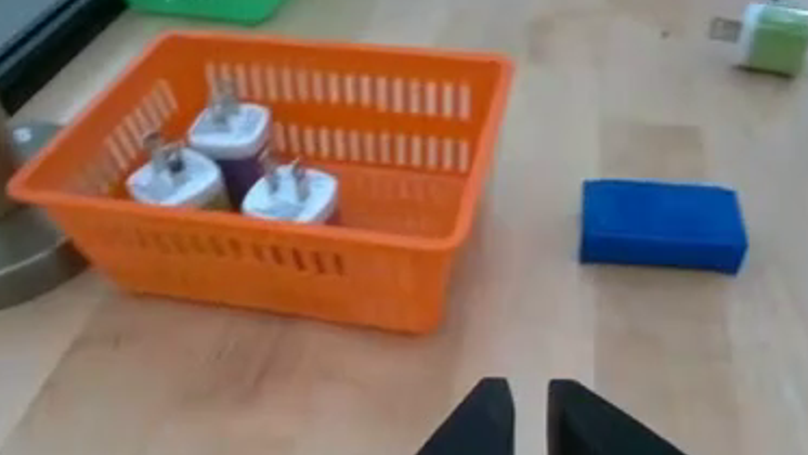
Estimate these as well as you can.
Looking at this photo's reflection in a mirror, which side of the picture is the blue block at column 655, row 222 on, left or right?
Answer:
left
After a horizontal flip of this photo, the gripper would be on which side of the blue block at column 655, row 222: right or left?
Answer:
right
